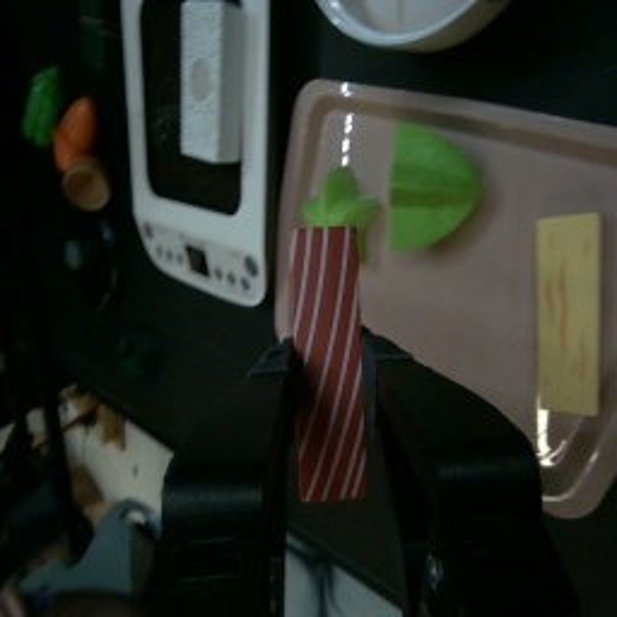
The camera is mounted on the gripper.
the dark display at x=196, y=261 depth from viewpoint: 32.0 cm
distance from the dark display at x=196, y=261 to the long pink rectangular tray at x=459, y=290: 20.9 cm
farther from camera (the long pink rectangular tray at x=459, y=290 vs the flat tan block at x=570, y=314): the long pink rectangular tray
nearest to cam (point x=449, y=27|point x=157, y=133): point x=449, y=27
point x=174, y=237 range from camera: 32.8 cm
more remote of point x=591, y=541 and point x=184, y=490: point x=591, y=541
